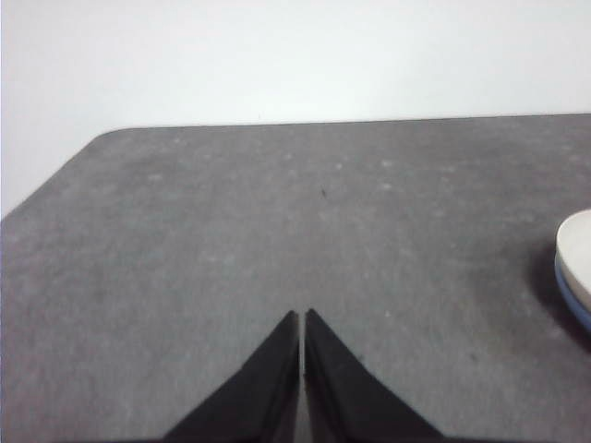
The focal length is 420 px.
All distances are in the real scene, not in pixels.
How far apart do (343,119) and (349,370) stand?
0.67 meters

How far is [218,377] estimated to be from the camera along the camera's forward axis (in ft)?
0.86

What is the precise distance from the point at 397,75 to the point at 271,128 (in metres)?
0.23

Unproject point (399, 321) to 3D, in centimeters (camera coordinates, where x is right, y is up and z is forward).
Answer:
(7.0, -7.2, 30.2)

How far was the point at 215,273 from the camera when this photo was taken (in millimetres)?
353

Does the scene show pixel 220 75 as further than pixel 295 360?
Yes

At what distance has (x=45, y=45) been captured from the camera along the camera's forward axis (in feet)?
2.07

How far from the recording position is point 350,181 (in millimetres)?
513

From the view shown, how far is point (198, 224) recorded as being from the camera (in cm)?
42.4

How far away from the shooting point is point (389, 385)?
0.839 ft

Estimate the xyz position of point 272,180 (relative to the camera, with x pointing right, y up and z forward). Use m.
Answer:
(-0.036, 0.051, 0.514)

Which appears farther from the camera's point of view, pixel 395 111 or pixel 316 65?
pixel 395 111

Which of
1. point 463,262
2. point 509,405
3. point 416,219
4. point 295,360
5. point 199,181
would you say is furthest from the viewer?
point 199,181

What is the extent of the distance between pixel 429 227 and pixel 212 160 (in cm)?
30.9

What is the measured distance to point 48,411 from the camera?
243 mm

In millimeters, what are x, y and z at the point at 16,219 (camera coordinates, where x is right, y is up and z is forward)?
(-299, 3, 439)

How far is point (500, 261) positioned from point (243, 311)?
22.5cm

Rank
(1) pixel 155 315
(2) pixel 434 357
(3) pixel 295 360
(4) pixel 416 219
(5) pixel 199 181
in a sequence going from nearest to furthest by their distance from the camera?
(3) pixel 295 360
(2) pixel 434 357
(1) pixel 155 315
(4) pixel 416 219
(5) pixel 199 181

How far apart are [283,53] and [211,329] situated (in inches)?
19.78

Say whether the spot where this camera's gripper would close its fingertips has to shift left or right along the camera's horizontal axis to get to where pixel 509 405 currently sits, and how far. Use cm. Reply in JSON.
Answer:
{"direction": "right", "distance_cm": 11.8}

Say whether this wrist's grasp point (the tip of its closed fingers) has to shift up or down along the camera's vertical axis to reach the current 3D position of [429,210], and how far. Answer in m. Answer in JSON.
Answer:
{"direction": "up", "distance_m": 0.042}

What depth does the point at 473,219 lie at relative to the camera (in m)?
0.43

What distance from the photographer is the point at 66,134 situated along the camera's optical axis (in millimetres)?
694

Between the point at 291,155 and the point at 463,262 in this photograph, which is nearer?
the point at 463,262

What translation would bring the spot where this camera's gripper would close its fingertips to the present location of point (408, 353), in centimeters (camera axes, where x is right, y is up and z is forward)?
(6.9, -5.7, 15.4)

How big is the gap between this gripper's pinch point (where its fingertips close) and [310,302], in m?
0.20

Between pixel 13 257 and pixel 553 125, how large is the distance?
0.76m
